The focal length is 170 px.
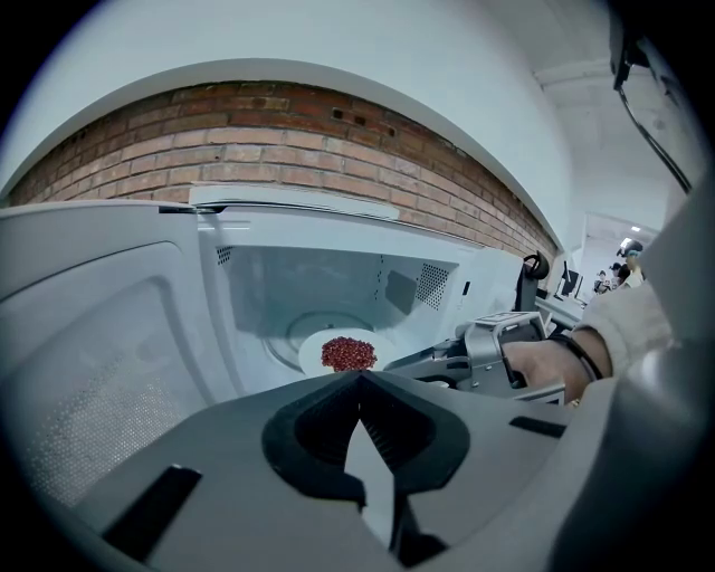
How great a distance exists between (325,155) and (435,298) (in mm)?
506

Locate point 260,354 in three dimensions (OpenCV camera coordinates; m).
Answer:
(-0.147, 0.103, 0.231)

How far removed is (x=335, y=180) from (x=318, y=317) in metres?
0.414

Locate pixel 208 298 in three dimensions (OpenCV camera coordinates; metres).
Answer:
(-0.127, 0.009, 0.118)

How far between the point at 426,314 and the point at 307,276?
0.282 meters

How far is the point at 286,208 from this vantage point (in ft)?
0.396

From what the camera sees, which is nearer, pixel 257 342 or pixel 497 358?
pixel 497 358

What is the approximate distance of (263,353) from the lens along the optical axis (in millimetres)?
235

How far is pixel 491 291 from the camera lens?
216 mm

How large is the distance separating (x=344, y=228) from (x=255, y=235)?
74mm

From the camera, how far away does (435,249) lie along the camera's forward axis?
18.4 centimetres

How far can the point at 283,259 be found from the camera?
1.246 feet

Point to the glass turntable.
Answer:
(294, 327)

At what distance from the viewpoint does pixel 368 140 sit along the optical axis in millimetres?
450

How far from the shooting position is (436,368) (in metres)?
0.154

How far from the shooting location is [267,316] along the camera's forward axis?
1.085 ft

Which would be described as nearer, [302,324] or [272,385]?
[272,385]
